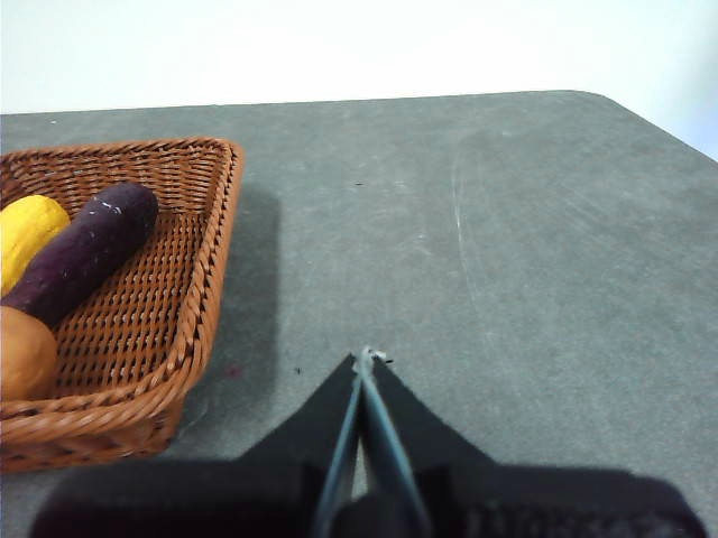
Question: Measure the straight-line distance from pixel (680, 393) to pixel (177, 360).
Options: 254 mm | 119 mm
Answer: 254 mm

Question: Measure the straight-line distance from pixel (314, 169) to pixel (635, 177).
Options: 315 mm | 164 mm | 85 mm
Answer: 315 mm

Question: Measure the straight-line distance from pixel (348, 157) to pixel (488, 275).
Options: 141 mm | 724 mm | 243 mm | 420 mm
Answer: 243 mm

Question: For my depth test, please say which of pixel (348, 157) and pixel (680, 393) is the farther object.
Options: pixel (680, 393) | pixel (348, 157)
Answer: pixel (348, 157)

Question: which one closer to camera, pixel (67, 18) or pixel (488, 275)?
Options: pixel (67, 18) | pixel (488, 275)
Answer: pixel (488, 275)

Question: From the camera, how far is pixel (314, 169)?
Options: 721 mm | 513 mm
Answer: 513 mm

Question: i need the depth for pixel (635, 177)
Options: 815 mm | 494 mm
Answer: 494 mm

